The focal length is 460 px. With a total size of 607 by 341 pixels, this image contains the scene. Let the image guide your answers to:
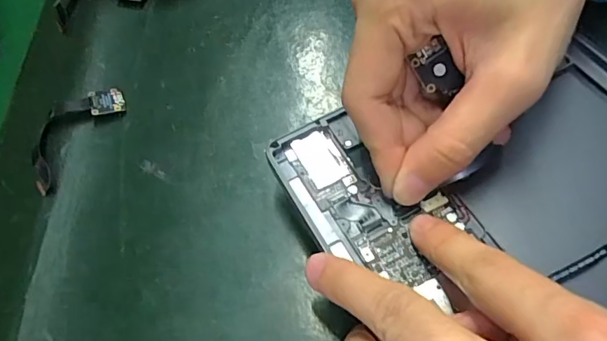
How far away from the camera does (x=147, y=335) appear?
20.8cm

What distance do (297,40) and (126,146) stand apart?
12.2 centimetres

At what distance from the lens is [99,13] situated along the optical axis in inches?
12.42

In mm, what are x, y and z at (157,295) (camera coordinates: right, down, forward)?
(-69, 59, 217)

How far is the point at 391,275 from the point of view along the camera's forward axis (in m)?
0.190

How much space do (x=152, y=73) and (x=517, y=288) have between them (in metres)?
0.239

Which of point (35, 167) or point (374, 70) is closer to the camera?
point (374, 70)

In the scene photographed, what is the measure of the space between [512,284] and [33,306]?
0.206 m

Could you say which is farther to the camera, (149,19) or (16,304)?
(149,19)

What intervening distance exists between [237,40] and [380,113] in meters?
0.147

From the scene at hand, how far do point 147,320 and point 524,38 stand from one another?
19.7 cm

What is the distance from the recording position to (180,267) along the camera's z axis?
225 mm

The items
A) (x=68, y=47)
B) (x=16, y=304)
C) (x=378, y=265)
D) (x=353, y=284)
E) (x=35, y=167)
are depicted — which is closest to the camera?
(x=353, y=284)

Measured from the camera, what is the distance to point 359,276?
0.541ft

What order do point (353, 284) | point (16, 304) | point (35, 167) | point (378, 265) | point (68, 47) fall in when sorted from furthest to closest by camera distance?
point (68, 47) > point (35, 167) > point (16, 304) > point (378, 265) > point (353, 284)

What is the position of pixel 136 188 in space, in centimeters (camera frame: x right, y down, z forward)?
(-9.0, 0.9, 24.9)

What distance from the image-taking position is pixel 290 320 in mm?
209

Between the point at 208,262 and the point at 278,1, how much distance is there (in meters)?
0.182

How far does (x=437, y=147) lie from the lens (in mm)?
182

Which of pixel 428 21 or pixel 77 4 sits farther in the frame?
pixel 77 4

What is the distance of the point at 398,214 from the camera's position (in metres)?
0.204

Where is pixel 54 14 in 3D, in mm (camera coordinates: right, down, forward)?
(-166, -104, 306)

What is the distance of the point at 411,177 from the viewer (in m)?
0.190
